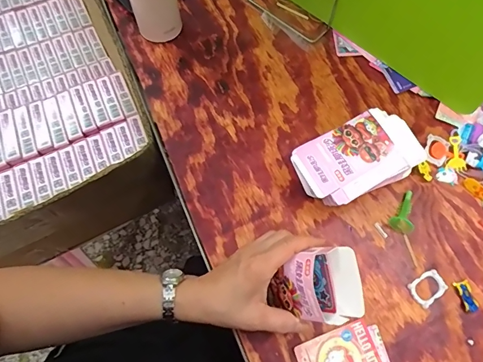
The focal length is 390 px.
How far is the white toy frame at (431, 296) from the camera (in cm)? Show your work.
Edge pixels: (414, 300), (442, 278)
Actual size ~ 4.3 cm
Size in pixels = sqrt((442 - 414)**2 + (300 - 278)**2) = 36 px
Distance = focal length * actual size / size in pixels = 390 * 4.3 / 36 = 46.6 cm
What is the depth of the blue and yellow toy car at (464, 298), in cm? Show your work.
Edge pixels: (459, 281), (473, 313)
Actual size ~ 4.1 cm
Size in pixels = sqrt((473 - 459)**2 + (313 - 281)**2) = 35 px
Distance = focal length * actual size / size in pixels = 390 * 4.1 / 35 = 45.7 cm
